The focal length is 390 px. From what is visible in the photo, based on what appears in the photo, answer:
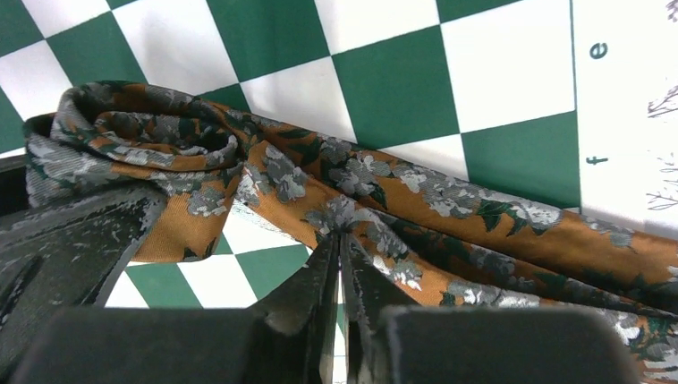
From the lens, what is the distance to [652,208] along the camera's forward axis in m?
0.135

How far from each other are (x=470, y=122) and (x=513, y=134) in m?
0.016

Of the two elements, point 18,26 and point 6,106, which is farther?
point 6,106

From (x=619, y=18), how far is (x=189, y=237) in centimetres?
15.2

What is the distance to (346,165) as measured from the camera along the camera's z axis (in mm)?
148

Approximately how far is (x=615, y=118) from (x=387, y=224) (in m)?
0.084

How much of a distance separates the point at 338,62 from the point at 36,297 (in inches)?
4.53

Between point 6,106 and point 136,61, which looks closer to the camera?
point 136,61

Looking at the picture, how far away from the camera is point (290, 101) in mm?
145

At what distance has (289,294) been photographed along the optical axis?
3.44 inches

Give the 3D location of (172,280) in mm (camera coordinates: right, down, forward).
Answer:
(-90, 48, 208)

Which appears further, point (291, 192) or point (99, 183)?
point (291, 192)

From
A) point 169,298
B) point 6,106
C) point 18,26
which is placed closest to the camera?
point 18,26

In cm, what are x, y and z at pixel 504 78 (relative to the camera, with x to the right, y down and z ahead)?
(5.4, -3.7, 12.5)

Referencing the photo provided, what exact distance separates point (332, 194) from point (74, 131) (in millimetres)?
82

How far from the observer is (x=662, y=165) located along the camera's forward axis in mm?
128

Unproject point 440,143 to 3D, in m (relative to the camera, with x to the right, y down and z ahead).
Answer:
(0.037, -0.018, 0.140)

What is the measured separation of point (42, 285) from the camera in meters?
0.106

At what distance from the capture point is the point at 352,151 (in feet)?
0.478

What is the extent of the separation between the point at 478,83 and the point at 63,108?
0.124m

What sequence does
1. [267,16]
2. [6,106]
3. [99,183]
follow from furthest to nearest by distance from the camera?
[6,106]
[267,16]
[99,183]

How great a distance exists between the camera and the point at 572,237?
0.453 feet

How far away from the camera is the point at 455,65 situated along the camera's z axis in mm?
127
